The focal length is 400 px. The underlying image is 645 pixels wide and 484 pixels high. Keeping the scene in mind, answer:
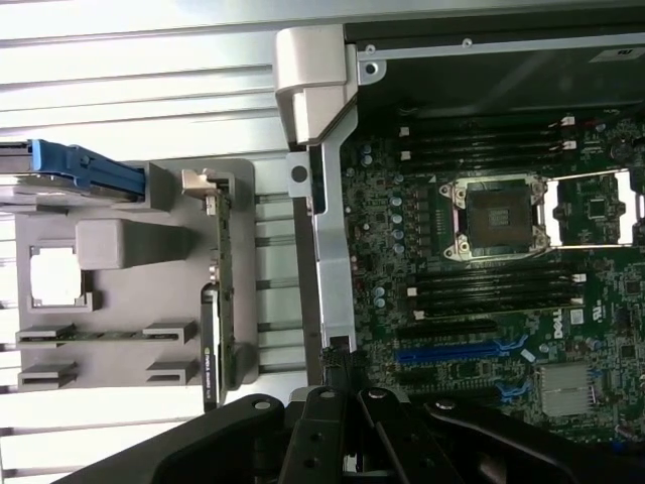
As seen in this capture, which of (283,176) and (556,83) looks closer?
(556,83)

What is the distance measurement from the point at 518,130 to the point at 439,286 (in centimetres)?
15.4

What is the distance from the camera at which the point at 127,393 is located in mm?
371

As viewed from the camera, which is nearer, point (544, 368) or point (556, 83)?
point (556, 83)

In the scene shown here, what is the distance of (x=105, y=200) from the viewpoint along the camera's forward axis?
0.986ft

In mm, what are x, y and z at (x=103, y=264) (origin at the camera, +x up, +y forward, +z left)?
(-10, 222, 123)

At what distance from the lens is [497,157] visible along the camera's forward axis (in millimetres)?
349

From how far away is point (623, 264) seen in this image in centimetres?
35.6

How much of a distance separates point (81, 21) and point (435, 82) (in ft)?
1.09

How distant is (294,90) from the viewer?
20.4 cm

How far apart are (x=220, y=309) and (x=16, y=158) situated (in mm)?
146

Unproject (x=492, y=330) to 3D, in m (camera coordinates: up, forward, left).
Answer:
(-0.074, 0.351, -0.152)

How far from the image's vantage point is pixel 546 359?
1.169 ft

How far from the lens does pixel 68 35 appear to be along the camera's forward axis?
0.36 metres

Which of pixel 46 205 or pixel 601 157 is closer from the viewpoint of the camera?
pixel 46 205

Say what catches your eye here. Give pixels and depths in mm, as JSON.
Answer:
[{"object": "gpu", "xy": [214, 304], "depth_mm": 276}]

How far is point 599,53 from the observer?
237 millimetres

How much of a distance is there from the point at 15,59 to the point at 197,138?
0.601 feet
